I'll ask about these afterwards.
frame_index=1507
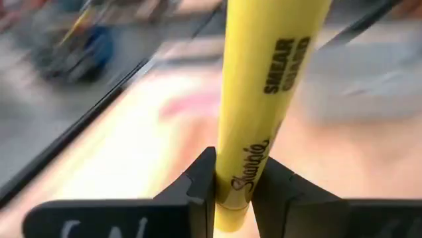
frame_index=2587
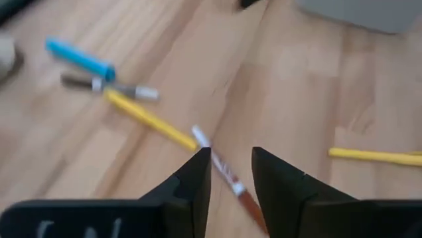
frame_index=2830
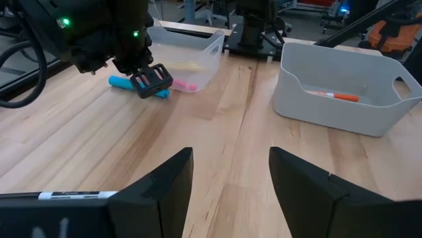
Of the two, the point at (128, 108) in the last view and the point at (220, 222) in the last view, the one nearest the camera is the point at (220, 222) in the last view.
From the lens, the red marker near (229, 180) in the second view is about 0.229 m away.
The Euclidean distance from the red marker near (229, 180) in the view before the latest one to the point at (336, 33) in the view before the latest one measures 0.304 m.
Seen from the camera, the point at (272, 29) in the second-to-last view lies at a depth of 0.351 m.
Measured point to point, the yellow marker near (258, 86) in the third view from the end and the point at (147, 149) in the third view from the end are 0.355 m apart.
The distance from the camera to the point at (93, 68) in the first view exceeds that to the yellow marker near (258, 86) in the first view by 2.574 m.
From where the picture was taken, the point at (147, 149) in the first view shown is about 0.377 m away.
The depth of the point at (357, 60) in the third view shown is 0.381 m.
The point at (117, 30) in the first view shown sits 2.594 m from the camera.
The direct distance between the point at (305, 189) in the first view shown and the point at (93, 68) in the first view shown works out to 3.016 m.
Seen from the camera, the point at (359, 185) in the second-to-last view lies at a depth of 0.228 m.
